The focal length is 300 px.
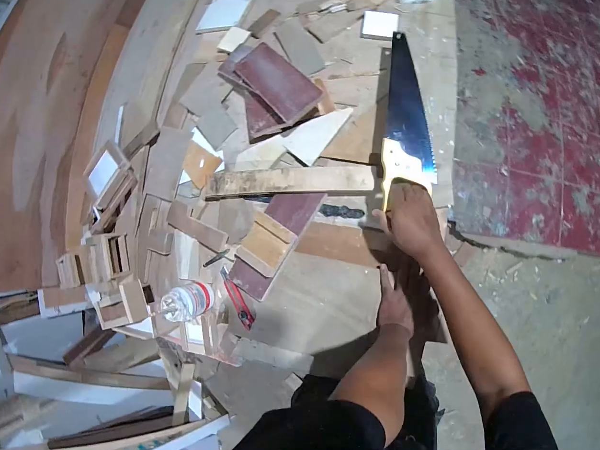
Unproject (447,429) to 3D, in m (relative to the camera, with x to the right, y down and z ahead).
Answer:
(0.737, 1.058, 1.116)

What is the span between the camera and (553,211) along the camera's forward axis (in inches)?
37.42

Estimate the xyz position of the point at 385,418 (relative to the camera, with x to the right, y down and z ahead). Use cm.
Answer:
(8.2, 19.6, 24.3)

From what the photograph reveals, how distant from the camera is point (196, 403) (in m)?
1.562

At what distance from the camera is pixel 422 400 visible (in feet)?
1.970

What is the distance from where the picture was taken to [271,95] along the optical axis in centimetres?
57.2

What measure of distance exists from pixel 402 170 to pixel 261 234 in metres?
0.302

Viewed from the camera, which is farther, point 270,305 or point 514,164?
point 514,164

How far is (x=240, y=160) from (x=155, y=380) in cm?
166.2

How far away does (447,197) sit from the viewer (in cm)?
54.6

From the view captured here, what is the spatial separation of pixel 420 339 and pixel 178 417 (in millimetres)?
1737

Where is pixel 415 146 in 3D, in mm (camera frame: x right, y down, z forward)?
(209, -150, 505)

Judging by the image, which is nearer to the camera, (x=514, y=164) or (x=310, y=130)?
(x=310, y=130)

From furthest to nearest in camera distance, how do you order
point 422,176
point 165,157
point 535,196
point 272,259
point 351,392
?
point 535,196
point 165,157
point 272,259
point 422,176
point 351,392

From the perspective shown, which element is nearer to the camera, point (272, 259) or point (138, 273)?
point (272, 259)

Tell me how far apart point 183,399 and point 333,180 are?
1718mm

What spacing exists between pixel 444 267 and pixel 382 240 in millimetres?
205

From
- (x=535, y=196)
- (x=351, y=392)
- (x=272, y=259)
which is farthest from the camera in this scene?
(x=535, y=196)

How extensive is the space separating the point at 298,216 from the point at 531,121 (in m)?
1.174

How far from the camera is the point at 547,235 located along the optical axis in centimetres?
97.2

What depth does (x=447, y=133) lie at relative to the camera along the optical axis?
1.843 feet

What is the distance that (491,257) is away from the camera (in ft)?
3.772

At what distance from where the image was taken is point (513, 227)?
3.321 feet
